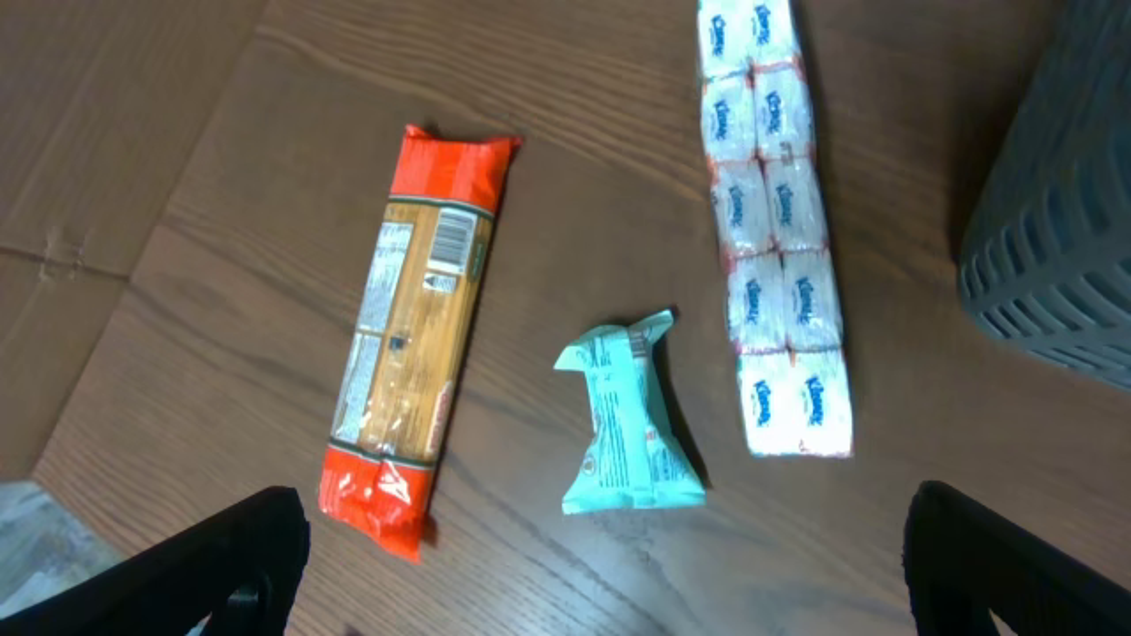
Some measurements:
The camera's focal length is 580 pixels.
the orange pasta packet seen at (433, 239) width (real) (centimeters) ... 7.8
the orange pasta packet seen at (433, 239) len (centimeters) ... 27.7
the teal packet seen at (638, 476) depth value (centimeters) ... 34.1
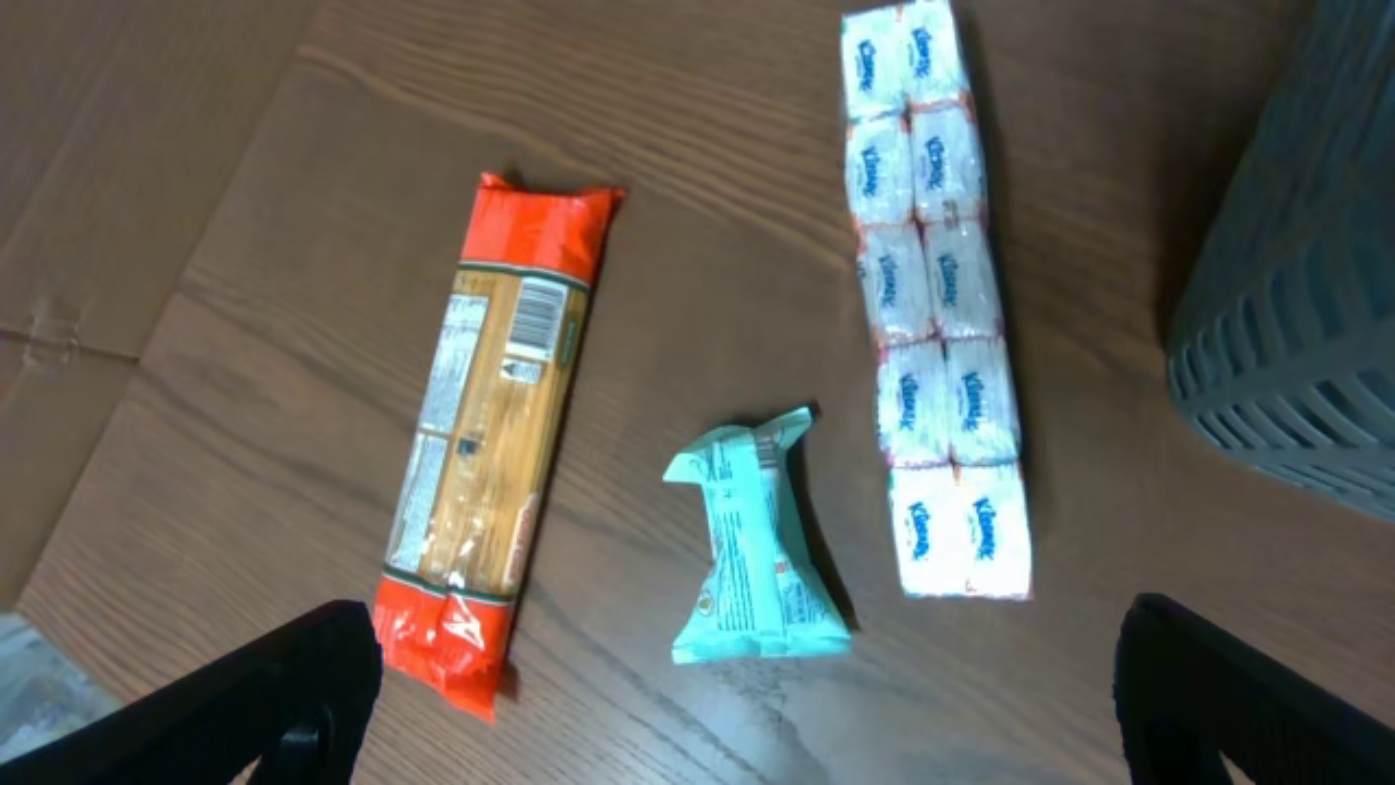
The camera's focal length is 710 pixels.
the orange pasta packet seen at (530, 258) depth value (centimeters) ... 40.0
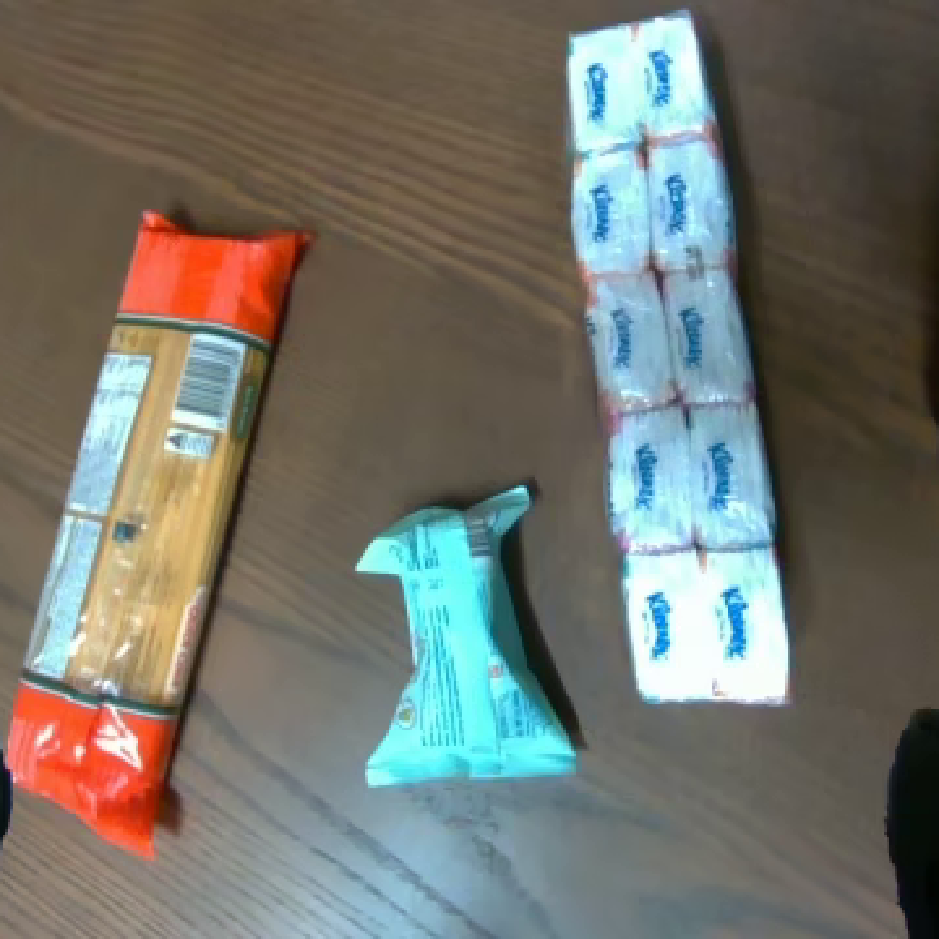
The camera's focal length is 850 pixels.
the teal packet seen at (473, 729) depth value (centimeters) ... 34.4
